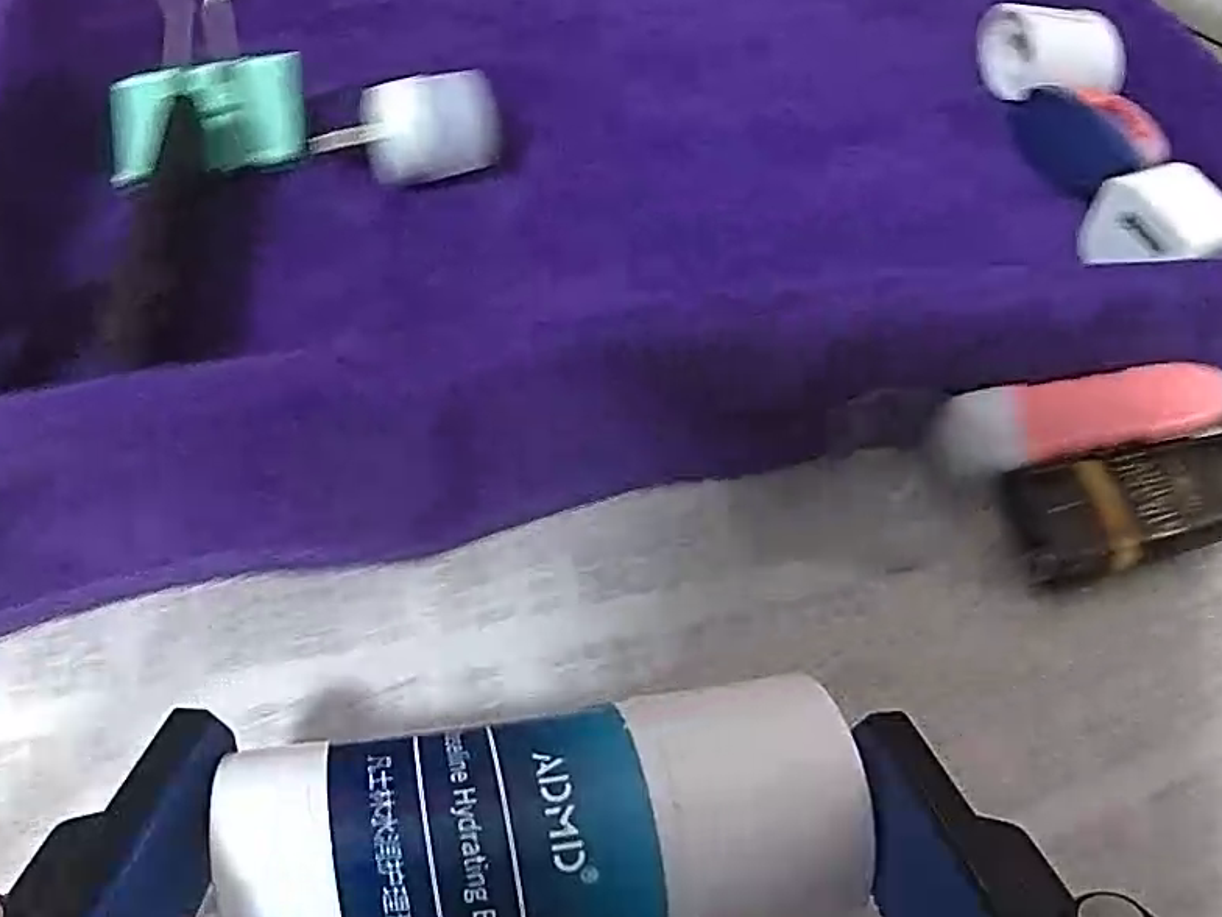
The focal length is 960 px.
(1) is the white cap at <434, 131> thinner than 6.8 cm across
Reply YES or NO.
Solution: YES
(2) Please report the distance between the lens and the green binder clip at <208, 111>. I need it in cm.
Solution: 19.7 cm
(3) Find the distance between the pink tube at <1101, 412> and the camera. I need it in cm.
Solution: 16.1 cm
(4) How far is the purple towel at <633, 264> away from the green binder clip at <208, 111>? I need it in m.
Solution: 0.102 m
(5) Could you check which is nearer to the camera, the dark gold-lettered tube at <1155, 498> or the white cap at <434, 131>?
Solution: the dark gold-lettered tube
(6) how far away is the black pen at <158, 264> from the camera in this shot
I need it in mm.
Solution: 159 mm
